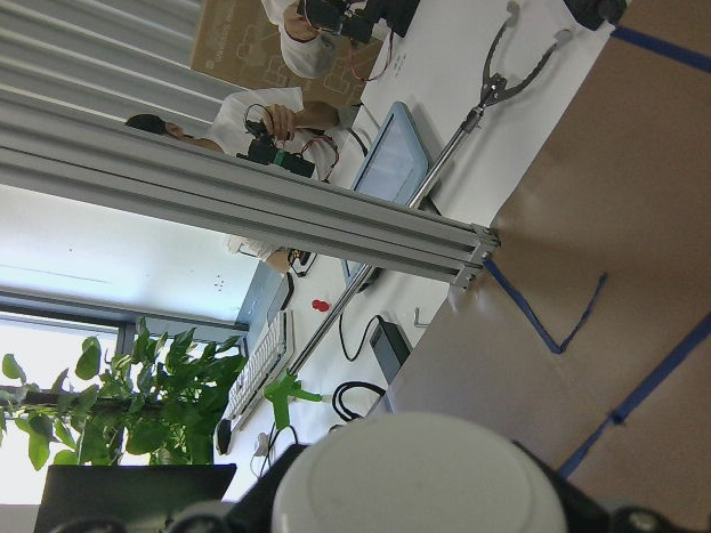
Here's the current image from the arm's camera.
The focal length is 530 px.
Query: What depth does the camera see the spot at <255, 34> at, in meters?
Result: 2.679 m
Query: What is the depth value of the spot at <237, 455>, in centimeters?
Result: 145.6 cm
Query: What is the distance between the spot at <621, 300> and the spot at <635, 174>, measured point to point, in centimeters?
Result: 10.3 cm
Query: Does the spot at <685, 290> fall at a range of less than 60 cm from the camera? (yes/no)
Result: Yes
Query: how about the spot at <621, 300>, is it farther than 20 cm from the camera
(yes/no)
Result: Yes
